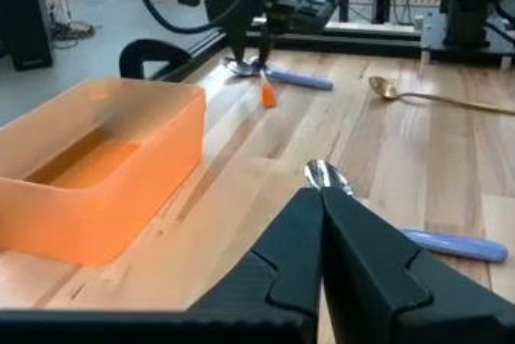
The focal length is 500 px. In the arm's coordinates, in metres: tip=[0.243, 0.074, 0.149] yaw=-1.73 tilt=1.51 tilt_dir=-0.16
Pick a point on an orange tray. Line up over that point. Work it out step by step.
Orange tray: pixel (110, 150)
Where the gripper would land: below the picture
Error right in the picture ≈ -0.179 m
Error up in the picture ≈ 0.339 m
Picture right, in the arm's axes = (cos(yaw), sin(yaw)) = (cos(-1.73), sin(-1.73)) = (-0.159, -0.987)
Picture up, in the arm's axes = (-sin(yaw), cos(yaw)) = (0.987, -0.159)
Move = error right × picture right + error up × picture up = -0.179 × (-0.159, -0.987) + 0.339 × (0.987, -0.159) = (0.363, 0.123) m
New position = tip + move = (0.243, 0.074) + (0.363, 0.123) = (0.606, 0.197) m
Length of the move = √(0.363² + 0.123²) = 0.383 m
Lined up to begin with (within 0.02 m)? 0.383 ≥ 0.02, so no
